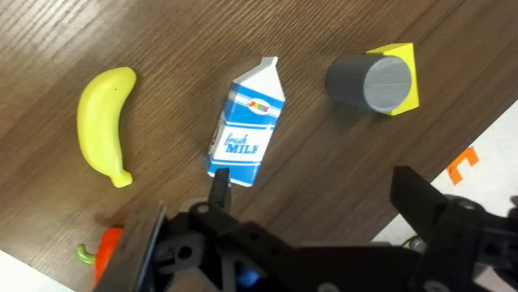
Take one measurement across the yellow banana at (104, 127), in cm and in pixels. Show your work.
Physical span ≈ 8.1 cm
Edge pixels: (103, 174), (107, 70)
Apparent span = √((107 - 103)² + (174 - 70)²) = 104 px
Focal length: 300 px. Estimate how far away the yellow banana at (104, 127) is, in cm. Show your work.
Depth = focal length × physical span / apparent span = 300 × 8.1 / 104 = 23.4 cm
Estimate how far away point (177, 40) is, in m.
0.247
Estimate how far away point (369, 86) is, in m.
0.225
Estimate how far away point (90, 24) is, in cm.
22.9
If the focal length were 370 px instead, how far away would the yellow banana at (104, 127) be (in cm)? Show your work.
Depth = focal length × physical span / apparent span = 370 × 8.1 / 104 = 28.8 cm
